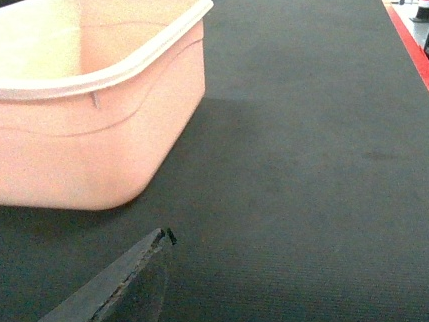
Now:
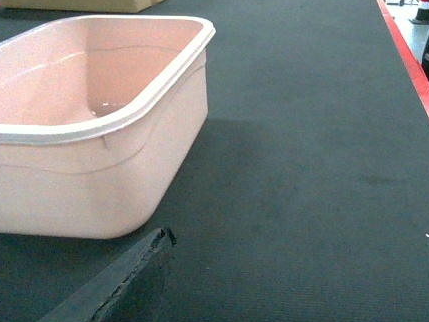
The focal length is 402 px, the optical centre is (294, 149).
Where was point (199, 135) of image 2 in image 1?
[196, 114]
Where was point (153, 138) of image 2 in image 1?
[146, 105]
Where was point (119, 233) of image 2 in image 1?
[111, 205]
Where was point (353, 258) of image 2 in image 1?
[355, 231]
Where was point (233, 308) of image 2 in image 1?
[229, 280]
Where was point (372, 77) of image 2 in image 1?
[374, 61]
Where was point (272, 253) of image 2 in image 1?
[271, 226]
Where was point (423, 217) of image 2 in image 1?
[428, 192]
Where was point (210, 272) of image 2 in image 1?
[205, 244]
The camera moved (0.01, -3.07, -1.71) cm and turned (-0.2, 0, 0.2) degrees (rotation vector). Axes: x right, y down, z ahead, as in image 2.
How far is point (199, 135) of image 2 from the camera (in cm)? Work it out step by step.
Match in image 1: (196, 114)
Lens distortion: small
With the camera's turn undone = (196, 114) rotated by (0.2, 0, -0.2) degrees = (196, 113)
Parallax in y = 113 - 135 = -22 px
Pixels from centre = 113 - 149 = -36 px
Depth = (focal length · move down - pixels from centre · move ahead) / parallax = (402 · (-3.07) - (-36) · (-1.71)) / (-22) = (-1234.14 - 61.56) / (-22) = -1295.7 / (-22) = 58.9 cm
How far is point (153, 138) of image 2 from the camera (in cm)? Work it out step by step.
Match in image 1: (146, 105)
Lens distortion: small
With the camera's turn undone = (146, 105) rotated by (0.2, 0, -0.2) degrees = (146, 104)
Parallax in y = 104 - 138 = -34 px
Pixels from centre = 104 - 149 = -45 px
Depth = (focal length · move down - pixels from centre · move ahead) / parallax = (402 · (-3.07) - (-45) · (-1.71)) / (-34) = (-1234.14 - 76.95) / (-34) = -1311.09 / (-34) = 38.6 cm
